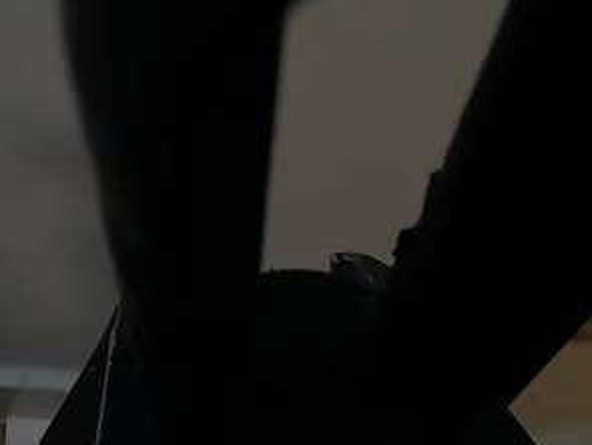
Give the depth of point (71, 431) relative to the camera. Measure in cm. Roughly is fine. About 7 cm from the camera.
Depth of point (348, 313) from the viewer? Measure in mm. I'd estimate 69 mm.
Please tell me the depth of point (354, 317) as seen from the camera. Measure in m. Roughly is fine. 0.07 m, roughly.
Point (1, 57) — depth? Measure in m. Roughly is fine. The camera is 0.35 m from point (1, 57).
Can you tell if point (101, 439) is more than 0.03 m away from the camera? Yes
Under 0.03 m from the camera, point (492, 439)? No
